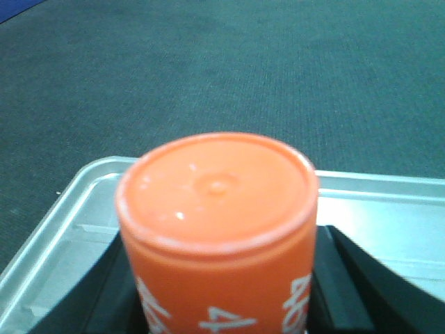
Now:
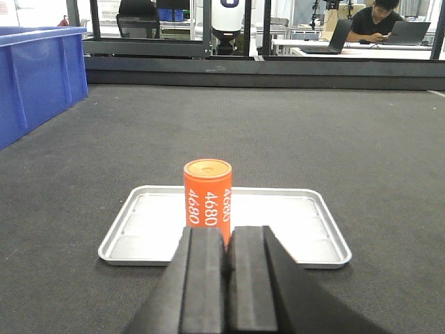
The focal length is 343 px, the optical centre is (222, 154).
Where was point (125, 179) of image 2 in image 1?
[87, 133]
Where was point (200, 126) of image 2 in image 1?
[245, 20]
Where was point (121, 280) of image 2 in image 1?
out of view
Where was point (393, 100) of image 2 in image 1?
out of view
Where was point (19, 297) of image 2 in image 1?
out of view
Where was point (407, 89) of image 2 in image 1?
out of view
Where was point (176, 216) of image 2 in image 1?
hidden
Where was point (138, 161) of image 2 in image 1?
[123, 90]
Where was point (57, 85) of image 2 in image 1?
out of view
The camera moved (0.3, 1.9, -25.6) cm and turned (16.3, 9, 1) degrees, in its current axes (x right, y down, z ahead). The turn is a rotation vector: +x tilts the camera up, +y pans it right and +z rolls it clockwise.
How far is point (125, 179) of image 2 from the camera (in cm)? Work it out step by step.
In image 1: (87, 133)
Lens distortion: small
Without the rotation = (87, 133) rotated by (-16.3, -9, -1) degrees = (16, 238)
Disparity in x = 16 − 125 = -109 px
Pixels from centre = 16 − 222 = -206 px
Depth = (focal length × move right − pixels from centre × move ahead) / disparity = (343 × 0.3 − (-206) × (-25.6)) / (-109) = (102.9 − 5273.6) / (-109) = -5170.7 / (-109) = 47.4 cm
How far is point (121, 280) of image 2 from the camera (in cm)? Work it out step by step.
In image 1: out of view, so can't triangulate
Depth ≈ 30.0 cm
